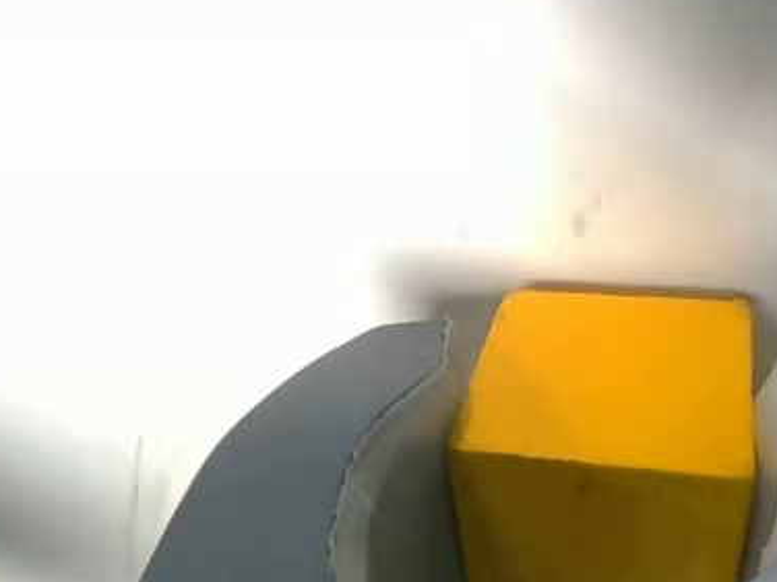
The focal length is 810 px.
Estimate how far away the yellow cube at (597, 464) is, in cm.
10.4
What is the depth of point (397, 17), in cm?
12.1
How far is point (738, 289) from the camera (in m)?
0.135
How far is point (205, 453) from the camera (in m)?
0.198
